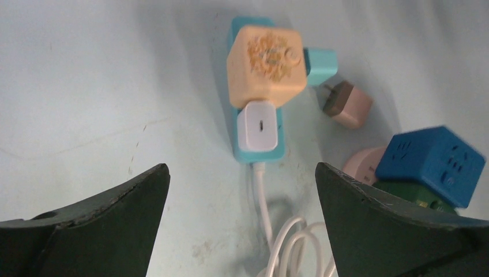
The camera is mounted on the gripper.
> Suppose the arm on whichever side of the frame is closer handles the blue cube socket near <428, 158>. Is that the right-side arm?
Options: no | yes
yes
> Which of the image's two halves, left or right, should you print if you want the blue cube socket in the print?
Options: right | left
right
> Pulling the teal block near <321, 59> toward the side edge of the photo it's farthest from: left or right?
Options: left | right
left
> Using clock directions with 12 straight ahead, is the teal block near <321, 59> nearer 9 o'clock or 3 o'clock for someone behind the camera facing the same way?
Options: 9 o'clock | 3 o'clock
3 o'clock
